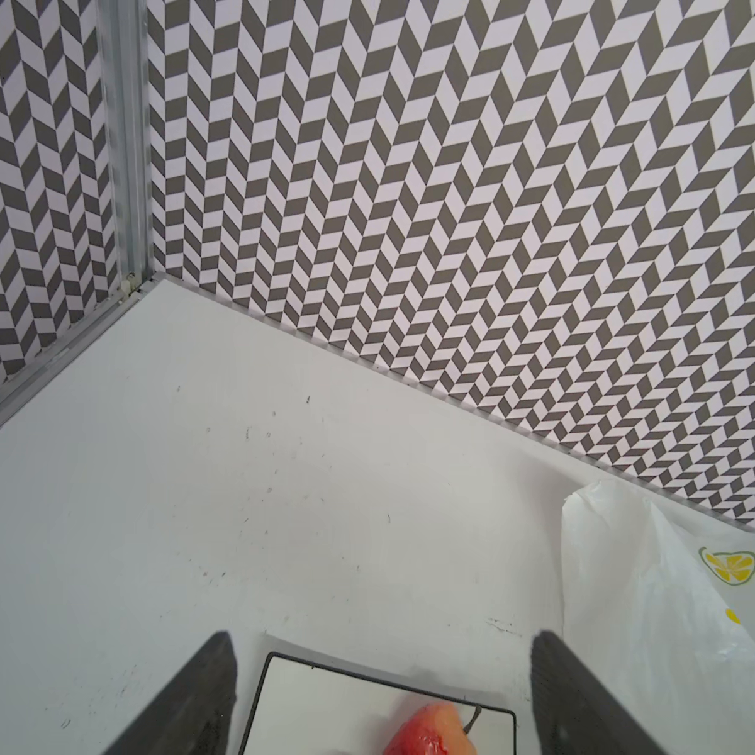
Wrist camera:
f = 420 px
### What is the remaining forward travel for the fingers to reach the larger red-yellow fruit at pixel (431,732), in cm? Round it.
13

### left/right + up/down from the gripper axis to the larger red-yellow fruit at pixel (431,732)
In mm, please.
right by 45, then down by 264

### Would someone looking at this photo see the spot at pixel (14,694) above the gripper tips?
no

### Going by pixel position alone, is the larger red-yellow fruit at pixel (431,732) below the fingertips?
yes

